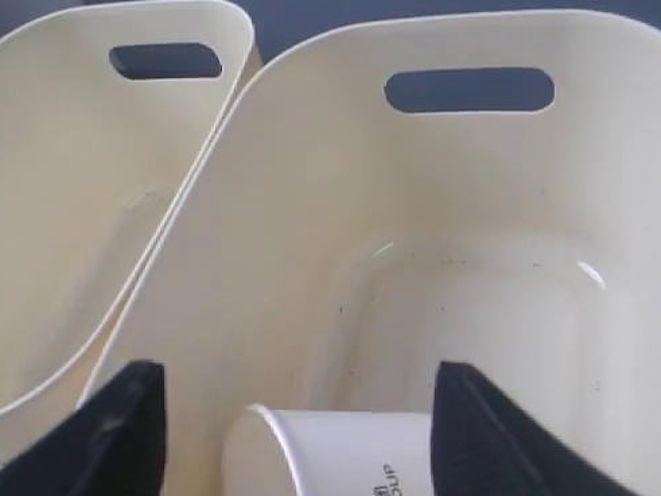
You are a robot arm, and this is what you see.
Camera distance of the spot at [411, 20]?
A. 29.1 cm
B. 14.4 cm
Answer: A
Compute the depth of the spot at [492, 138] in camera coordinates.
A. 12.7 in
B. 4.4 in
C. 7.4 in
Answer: A
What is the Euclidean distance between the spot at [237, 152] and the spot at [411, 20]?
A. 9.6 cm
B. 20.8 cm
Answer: A
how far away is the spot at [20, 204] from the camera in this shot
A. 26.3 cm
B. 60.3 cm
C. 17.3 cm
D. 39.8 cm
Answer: D
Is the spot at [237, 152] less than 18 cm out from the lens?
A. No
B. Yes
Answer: A
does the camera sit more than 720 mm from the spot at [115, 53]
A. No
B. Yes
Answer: A
